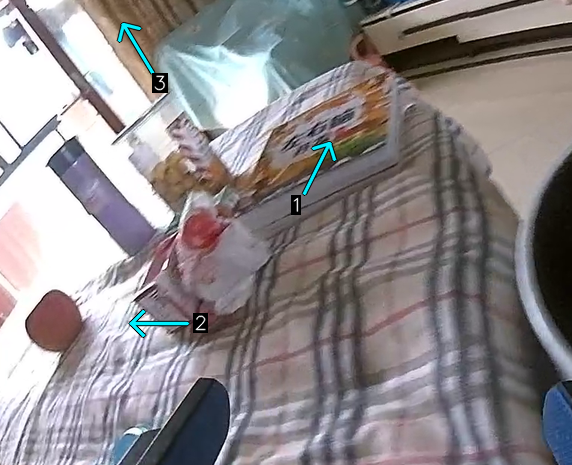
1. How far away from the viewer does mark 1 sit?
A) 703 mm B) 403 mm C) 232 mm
B
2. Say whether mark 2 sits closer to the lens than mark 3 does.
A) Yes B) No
A
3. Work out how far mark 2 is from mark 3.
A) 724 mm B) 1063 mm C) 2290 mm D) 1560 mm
C
